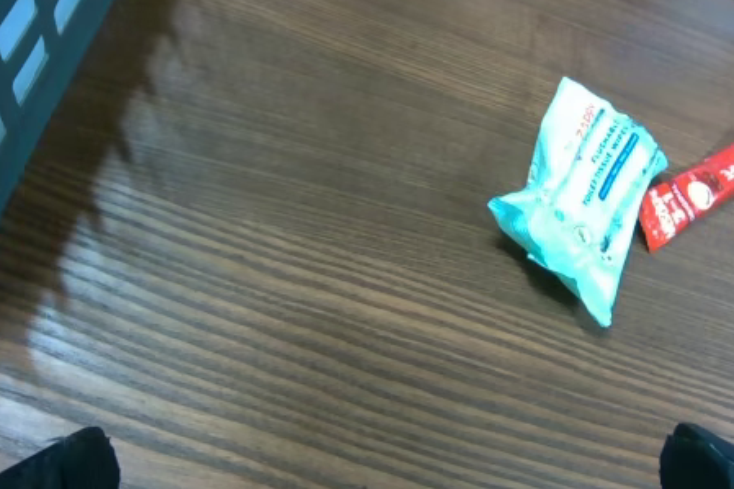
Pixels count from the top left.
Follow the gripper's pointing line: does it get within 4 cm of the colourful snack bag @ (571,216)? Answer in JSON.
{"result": false}
